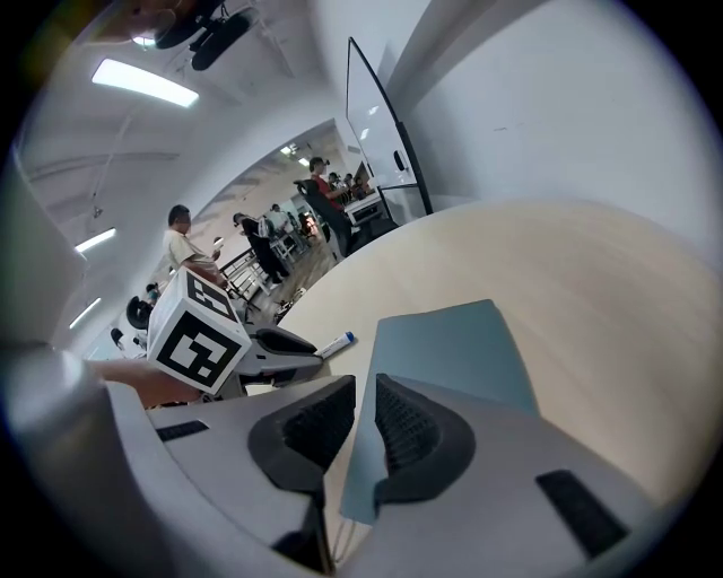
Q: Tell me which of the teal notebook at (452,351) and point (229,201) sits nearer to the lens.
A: the teal notebook at (452,351)
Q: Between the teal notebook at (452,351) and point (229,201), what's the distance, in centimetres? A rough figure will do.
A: 614 centimetres
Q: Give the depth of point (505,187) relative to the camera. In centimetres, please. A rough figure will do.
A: 60 centimetres
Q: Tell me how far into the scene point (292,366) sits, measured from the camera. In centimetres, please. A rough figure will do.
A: 19 centimetres
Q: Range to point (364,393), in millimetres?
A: 167 millimetres
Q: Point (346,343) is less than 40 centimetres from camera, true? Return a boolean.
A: true
